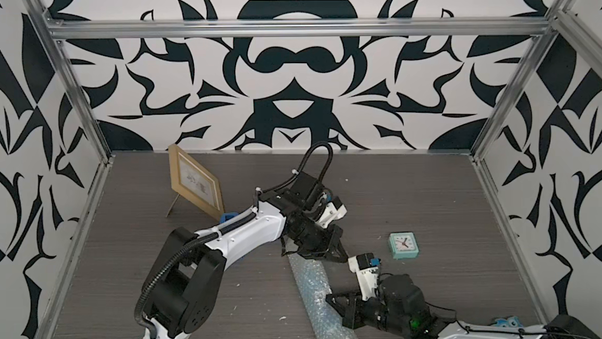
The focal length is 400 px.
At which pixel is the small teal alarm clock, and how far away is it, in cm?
(403, 245), 100.2 cm
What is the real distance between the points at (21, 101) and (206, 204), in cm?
47.3
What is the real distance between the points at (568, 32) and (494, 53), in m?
0.168
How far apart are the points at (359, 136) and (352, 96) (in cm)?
16.0
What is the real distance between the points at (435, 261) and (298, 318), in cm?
38.9
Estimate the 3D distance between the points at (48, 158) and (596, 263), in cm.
126.7
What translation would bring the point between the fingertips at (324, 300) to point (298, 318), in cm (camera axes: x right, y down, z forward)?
-5.6, 5.0, 3.2
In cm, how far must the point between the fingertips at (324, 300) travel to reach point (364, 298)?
11.2
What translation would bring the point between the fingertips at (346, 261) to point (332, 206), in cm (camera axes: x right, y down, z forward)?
-3.4, -12.3, -1.7
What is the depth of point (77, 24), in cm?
93.6
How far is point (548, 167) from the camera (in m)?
0.975
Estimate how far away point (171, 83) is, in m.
1.086
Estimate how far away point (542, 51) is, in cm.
97.6
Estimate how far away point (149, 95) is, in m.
1.109
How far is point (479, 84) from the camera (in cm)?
109.1
